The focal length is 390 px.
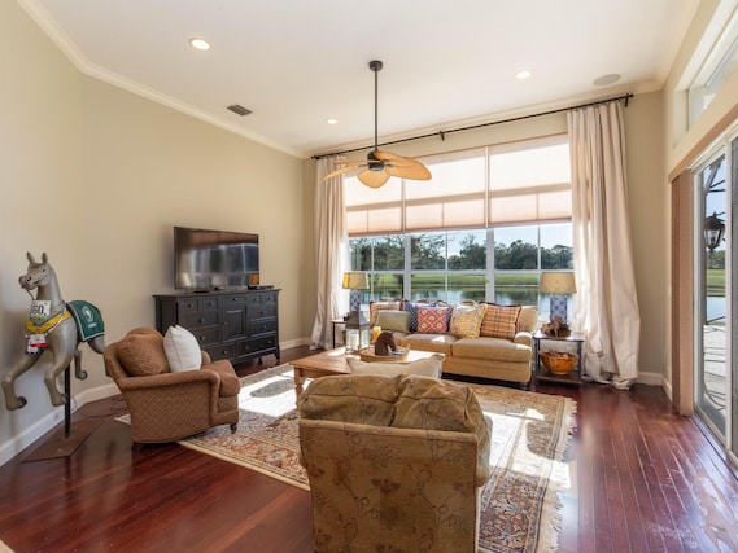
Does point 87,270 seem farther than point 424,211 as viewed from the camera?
No

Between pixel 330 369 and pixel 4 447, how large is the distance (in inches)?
92.4

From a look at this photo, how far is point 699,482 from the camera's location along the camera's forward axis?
7.95 ft

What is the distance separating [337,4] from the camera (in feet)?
9.67

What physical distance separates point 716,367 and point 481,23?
3.30 meters

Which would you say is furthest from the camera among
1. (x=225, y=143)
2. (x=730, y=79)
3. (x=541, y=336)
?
(x=225, y=143)

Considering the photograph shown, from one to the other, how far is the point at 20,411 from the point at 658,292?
6.13 metres

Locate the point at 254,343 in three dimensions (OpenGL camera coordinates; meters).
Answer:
(-1.54, -0.91, -5.16)

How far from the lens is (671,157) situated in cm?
390

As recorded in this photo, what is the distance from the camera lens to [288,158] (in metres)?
6.45

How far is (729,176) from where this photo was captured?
269cm

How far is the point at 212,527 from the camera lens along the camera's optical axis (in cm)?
199

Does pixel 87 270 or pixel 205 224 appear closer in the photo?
pixel 87 270

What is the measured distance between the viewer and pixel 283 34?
330 centimetres

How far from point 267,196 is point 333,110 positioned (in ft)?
5.90

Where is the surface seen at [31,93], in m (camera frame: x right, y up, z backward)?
(-2.69, 1.46, -3.01)

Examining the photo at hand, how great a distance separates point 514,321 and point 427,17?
3.28 m

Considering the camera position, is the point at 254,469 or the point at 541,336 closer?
the point at 254,469

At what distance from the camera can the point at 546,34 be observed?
3376mm

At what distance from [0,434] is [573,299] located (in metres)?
5.57

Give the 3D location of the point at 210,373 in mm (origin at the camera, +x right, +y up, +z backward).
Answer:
(-1205, -739, -2907)

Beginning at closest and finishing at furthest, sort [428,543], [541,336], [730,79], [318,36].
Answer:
[428,543], [730,79], [318,36], [541,336]

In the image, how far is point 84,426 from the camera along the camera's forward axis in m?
3.24
